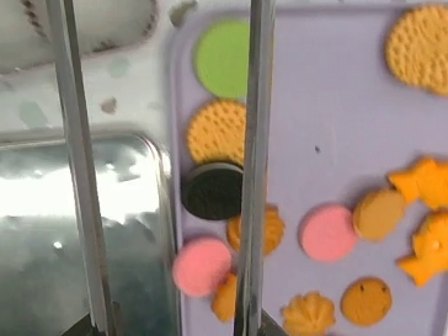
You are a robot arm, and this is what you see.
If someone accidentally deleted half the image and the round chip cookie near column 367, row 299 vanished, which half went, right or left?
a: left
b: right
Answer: b
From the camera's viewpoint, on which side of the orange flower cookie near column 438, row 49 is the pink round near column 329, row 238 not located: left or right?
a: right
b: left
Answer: a
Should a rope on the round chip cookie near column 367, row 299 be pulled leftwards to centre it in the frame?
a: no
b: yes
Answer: b
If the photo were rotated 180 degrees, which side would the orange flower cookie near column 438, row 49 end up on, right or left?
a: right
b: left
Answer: b
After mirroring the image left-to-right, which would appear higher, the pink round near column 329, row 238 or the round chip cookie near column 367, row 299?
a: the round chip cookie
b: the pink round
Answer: b
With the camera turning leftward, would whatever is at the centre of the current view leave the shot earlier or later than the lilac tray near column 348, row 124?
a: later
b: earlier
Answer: a
